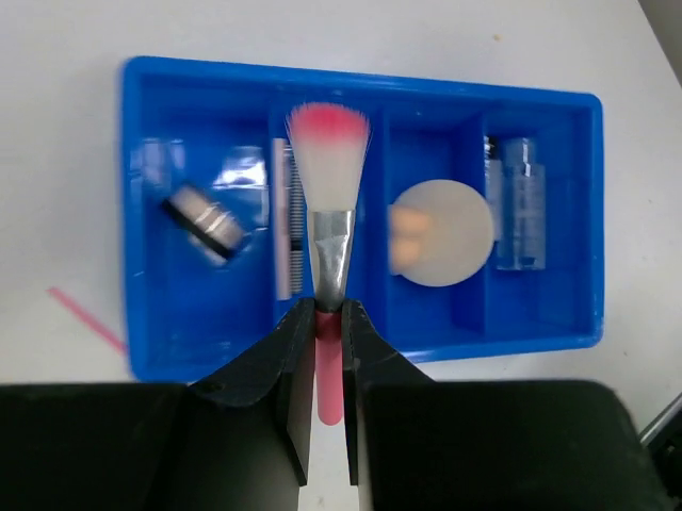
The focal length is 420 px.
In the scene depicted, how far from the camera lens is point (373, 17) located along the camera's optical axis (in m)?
0.359

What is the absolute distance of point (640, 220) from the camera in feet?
1.425

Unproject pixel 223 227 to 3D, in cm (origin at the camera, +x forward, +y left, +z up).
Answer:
(27.7, 8.0, 2.3)

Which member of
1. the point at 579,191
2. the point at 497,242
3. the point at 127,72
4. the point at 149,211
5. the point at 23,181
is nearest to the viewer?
the point at 127,72

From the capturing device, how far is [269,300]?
1.119 feet

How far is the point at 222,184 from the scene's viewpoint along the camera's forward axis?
1.086 ft

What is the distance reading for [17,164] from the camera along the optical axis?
11.85 inches

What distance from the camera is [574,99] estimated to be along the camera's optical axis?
0.313m

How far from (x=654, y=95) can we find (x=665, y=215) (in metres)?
0.127

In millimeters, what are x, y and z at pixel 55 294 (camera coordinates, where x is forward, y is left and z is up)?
(310, 217, -25)

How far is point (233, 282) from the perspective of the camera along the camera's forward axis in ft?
1.102

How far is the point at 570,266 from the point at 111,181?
374 millimetres

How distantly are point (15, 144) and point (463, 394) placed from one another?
377 millimetres

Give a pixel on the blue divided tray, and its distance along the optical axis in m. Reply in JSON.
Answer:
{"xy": [362, 80], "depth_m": 0.267}

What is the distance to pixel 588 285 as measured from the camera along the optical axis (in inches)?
12.98

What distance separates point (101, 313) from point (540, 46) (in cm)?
45.9

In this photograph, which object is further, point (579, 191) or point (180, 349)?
point (579, 191)

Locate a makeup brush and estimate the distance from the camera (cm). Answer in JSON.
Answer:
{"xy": [331, 160], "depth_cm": 12.0}

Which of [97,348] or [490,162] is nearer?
[97,348]
